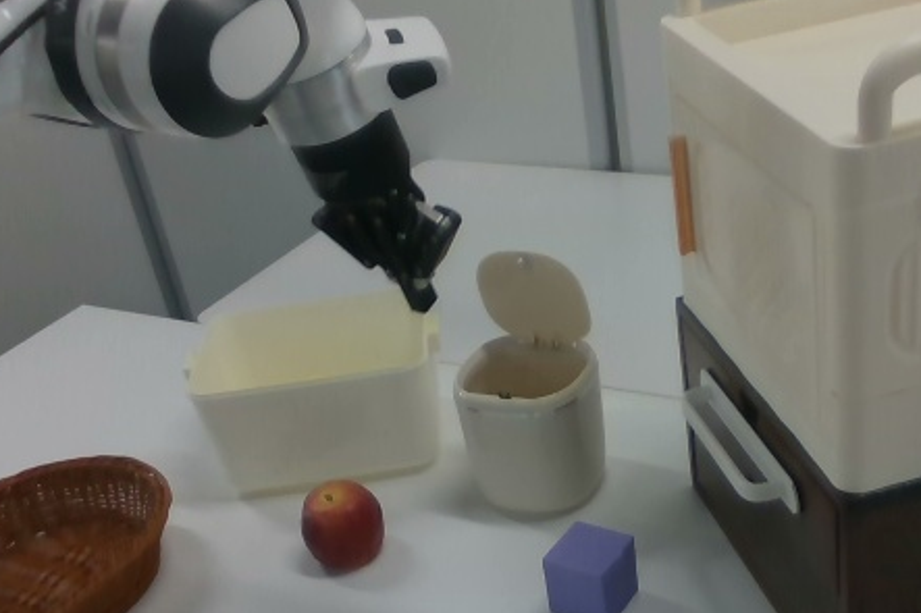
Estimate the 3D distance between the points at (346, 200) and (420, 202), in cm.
5.5
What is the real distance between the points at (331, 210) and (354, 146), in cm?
11.0
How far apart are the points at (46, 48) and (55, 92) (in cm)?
2.7
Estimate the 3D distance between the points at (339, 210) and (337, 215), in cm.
1.8
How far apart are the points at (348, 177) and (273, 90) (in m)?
0.115
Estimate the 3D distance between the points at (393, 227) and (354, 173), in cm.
6.4
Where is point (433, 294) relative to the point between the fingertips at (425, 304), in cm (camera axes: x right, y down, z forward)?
0.8, -0.7, -1.3
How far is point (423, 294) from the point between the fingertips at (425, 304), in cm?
2.3
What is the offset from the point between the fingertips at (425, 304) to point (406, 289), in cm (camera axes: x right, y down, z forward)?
-1.2, -0.9, -2.3
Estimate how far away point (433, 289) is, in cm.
97.8
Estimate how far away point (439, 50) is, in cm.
83.1
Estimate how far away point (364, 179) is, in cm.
86.6
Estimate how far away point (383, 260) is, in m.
0.954
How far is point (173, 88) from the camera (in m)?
0.709
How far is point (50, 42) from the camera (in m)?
0.741
